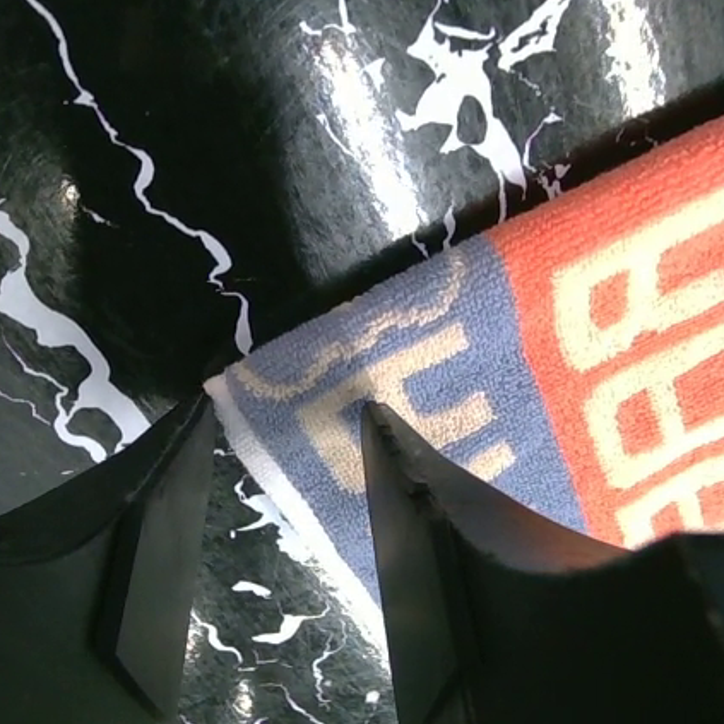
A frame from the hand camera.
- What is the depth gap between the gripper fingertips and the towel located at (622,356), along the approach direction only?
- 15mm
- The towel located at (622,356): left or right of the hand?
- Right
